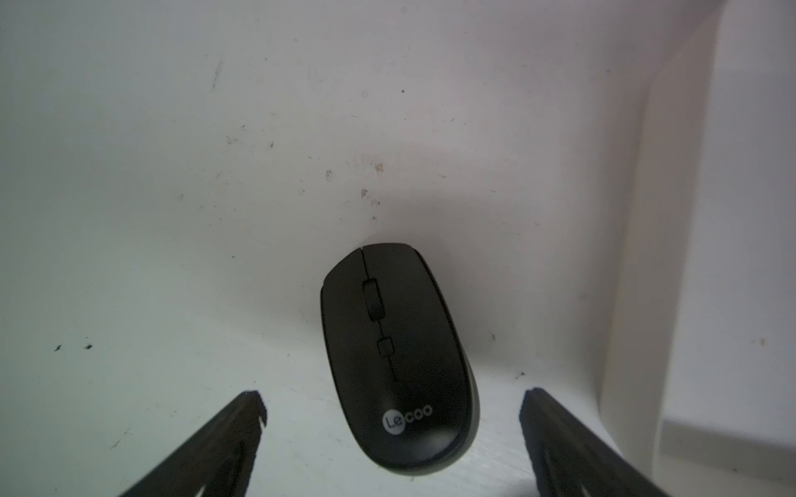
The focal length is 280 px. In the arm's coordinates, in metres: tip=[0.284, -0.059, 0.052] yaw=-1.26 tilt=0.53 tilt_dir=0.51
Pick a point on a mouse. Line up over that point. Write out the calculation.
Mouse: pixel (399, 361)
Spot straight below the gripper: (400, 376)
Offset right in the picture ≈ -0.001 m
Offset up in the picture ≈ 0.006 m
Picture right, in the arm's axes = (cos(yaw), sin(yaw)) = (cos(-1.26), sin(-1.26)) = (0.306, -0.952)
Picture up, in the arm's axes = (-sin(yaw), cos(yaw)) = (0.952, 0.306)
Move = offset right × picture right + offset up × picture up = -0.001 × (0.306, -0.952) + 0.006 × (0.952, 0.306) = (0.005, 0.003) m
New position = tip + move = (0.284, -0.059) + (0.005, 0.003) = (0.289, -0.056) m
Length of the move = √(0.005² + 0.003²) = 0.006 m
Already lined up (within 0.02 m)? 0.006 < 0.02, so yes
